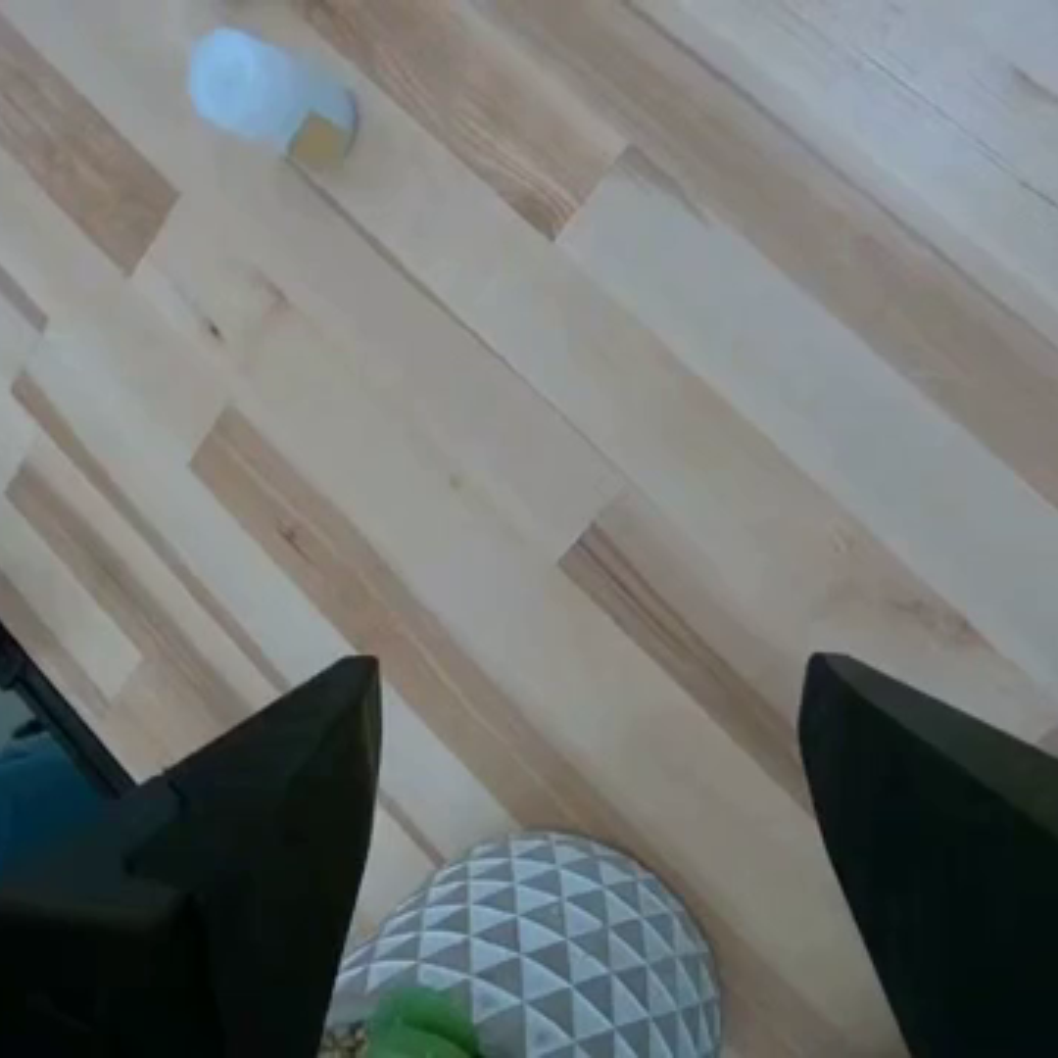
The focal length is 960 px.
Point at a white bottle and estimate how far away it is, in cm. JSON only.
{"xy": [265, 92], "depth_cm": 32.2}
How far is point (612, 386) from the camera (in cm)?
34.6
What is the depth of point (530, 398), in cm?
35.9
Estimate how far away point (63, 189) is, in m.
0.429
